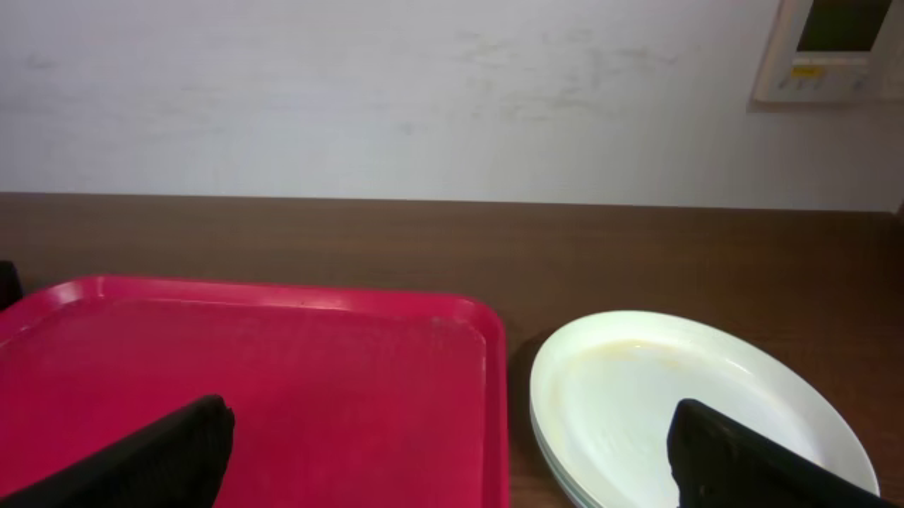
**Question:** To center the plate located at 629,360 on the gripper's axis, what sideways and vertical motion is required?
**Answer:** Aligning the claw with the plate located at 629,360 in the tool frame takes 13.3 cm to the right and 14.3 cm down.

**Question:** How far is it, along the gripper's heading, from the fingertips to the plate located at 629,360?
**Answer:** Roughly 20.5 cm ahead of the tips.

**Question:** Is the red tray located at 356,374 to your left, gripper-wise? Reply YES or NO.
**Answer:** YES

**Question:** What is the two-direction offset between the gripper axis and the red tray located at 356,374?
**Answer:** Go 6.9 cm to the left and 15.3 cm down.

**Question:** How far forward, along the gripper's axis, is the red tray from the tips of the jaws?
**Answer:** 20.0 cm ahead.

